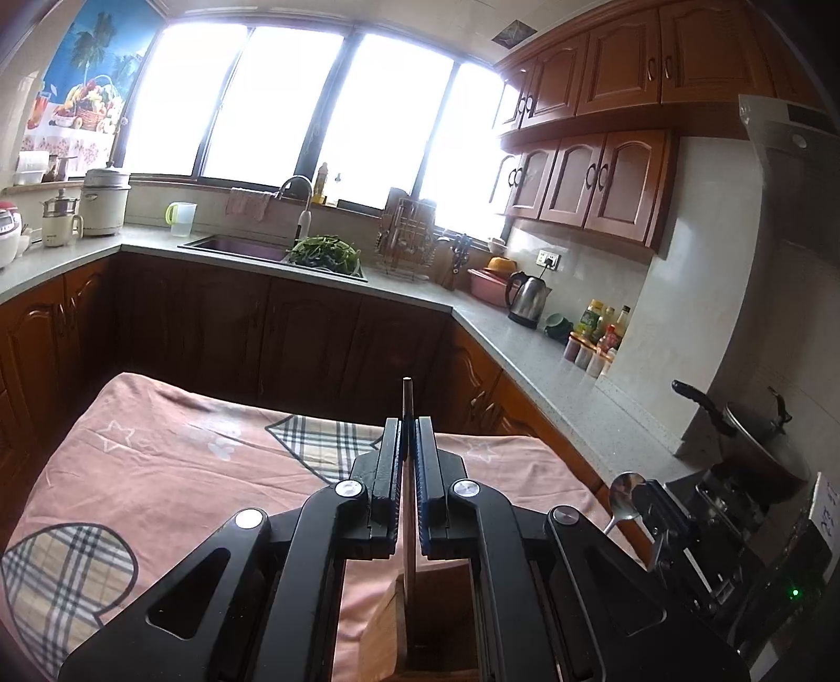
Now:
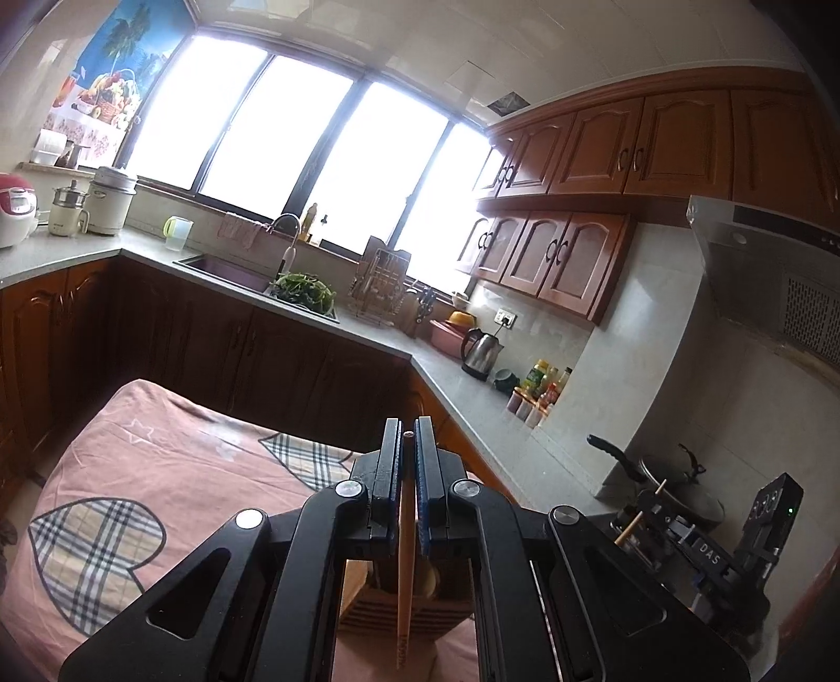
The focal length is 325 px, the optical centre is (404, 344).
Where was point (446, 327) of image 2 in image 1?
[486, 274]
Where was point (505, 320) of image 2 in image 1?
[549, 262]
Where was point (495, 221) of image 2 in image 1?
[522, 156]
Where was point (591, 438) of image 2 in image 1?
[675, 384]
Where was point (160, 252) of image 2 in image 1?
[165, 240]
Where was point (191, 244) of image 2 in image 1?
[198, 227]
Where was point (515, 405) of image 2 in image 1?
[573, 353]
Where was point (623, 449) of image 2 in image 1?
[708, 396]
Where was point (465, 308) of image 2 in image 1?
[503, 254]
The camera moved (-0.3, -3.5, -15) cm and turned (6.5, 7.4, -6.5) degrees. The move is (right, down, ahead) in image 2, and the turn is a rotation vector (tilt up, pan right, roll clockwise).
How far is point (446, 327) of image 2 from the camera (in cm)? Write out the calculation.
Match in image 1: (486, 274)
Lens distortion: small
With the camera's turn undone = (486, 274) rotated by (-6.5, -7.4, 6.5) degrees = (447, 320)
Disparity in y = 320 - 327 = -7 px, too small to triangulate
Depth ≈ 185.5 cm
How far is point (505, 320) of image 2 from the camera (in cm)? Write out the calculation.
Match in image 1: (549, 262)
Lens distortion: too large to triangulate
Depth ≈ 182.9 cm
